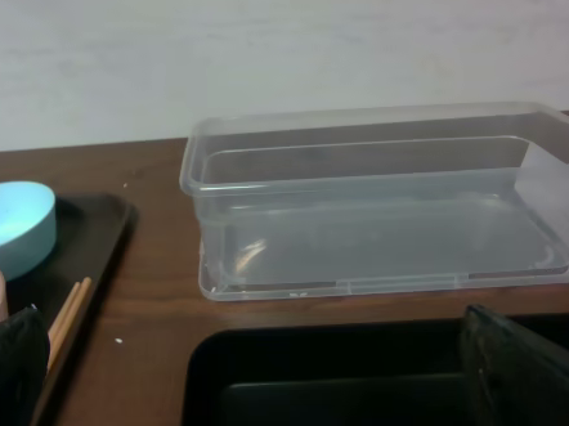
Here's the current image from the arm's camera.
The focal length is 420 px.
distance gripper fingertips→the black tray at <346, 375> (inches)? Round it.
8 in
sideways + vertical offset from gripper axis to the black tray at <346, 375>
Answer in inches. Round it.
2 in right; 6 in down
